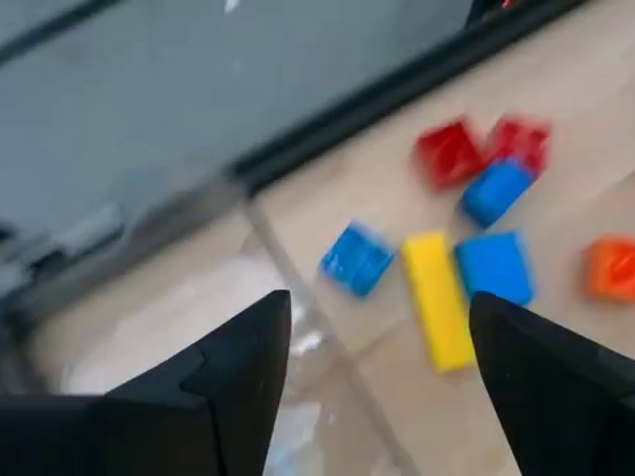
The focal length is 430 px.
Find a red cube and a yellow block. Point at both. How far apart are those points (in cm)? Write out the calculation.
Red cube: pixel (450, 156), depth ≈ 24.8 cm
Yellow block: pixel (426, 250), depth ≈ 24.5 cm
Difference in the image plane ≈ 5.6 cm
Depth difference = 24.8 - 24.5 = 0.3 cm
Distance = √(difference in the image plane² + depth difference²) = √(5.6² + 0.3²) = 5.6 cm
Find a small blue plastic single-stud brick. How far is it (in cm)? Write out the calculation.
Location: (491, 258)
Opposite edges: (462, 280), (526, 264)
Apparent size = √((526 - 462)² + (280 - 264)²) = 66 px
Physical size ≈ 3.4 cm
Depth = focal length · physical size / apparent size = 430 · 3.4 / 66 = 22.2 cm
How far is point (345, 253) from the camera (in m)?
0.239
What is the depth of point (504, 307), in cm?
9.3
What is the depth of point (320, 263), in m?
0.240
